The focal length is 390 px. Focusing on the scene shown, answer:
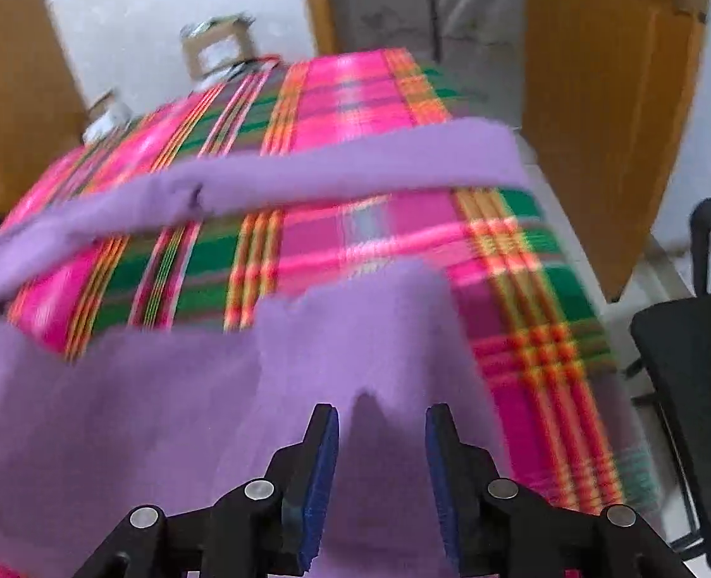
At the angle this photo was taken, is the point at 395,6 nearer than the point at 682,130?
No

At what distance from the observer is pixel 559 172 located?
4.106ft

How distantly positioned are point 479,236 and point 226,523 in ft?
0.636

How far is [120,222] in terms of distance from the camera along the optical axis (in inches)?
10.96

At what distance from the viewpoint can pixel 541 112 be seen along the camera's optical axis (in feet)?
4.309

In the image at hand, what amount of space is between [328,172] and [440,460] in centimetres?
20.6

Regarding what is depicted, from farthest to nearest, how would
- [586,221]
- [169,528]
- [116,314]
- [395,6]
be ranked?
1. [395,6]
2. [586,221]
3. [116,314]
4. [169,528]

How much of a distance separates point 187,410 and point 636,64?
3.379ft

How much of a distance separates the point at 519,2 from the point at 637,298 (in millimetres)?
1269

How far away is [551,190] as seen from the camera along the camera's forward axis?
134.6cm

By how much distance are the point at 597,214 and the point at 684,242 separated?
0.296 m

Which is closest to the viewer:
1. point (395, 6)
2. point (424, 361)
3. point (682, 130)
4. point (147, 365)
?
point (424, 361)

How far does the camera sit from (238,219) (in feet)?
0.896

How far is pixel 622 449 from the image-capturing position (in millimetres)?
122

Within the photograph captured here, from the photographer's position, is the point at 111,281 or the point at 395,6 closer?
the point at 111,281

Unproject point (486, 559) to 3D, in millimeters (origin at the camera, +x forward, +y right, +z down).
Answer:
(58, 24, 52)

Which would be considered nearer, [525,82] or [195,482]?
[195,482]

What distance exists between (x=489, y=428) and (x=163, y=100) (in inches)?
61.29

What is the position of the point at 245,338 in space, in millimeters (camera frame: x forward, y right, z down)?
(189, -55, 24)

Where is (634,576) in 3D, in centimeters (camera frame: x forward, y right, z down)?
(3.9, 4.6, 4.8)

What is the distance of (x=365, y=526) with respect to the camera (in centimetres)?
11.7

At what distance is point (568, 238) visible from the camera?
46.29 inches

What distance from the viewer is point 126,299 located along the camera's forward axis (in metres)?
0.241
